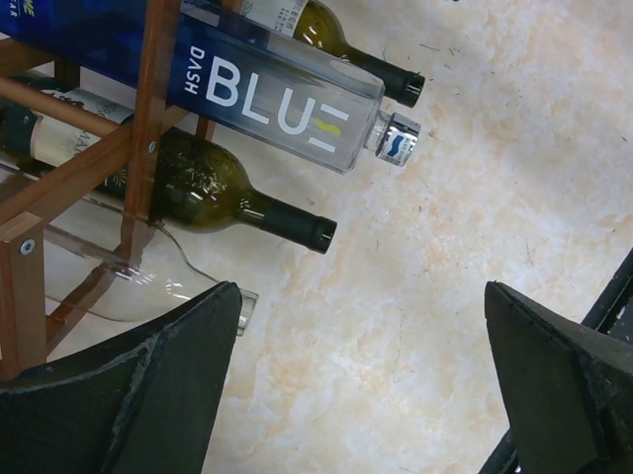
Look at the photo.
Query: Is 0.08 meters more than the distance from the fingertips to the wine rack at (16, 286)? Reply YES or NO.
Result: NO
